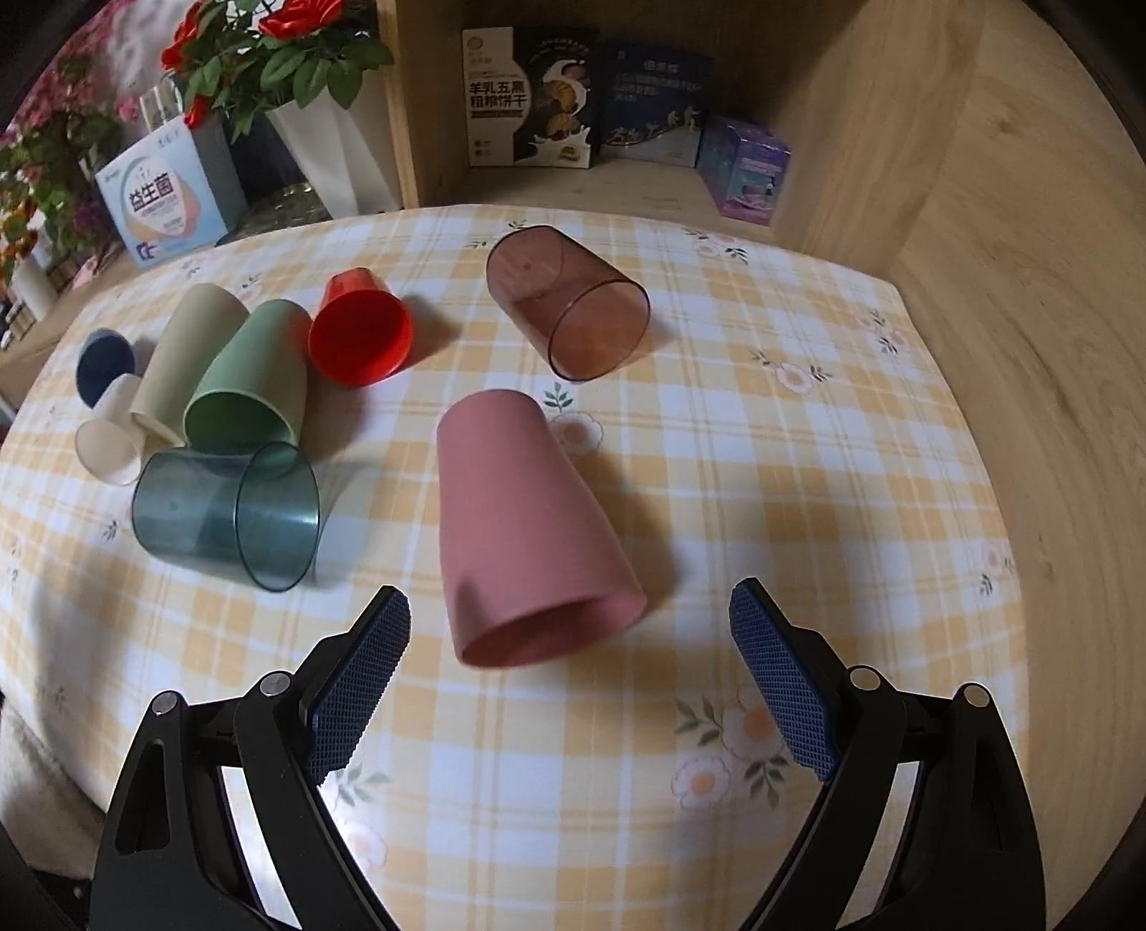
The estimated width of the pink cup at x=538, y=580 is 6.0 cm.
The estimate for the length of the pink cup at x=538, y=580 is 11.9 cm.
